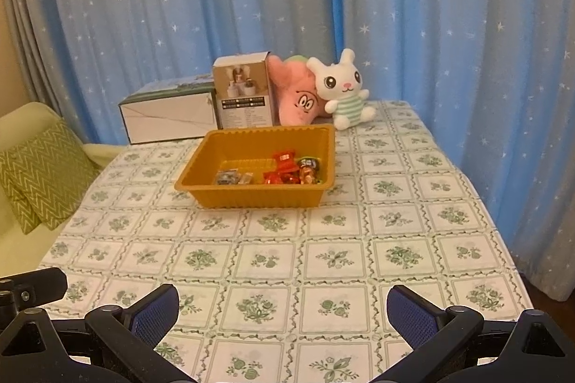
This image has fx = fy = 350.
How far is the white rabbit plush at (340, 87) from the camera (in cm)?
85.1
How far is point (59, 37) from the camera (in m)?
1.259
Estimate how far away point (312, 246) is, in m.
0.527
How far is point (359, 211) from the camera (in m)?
0.580
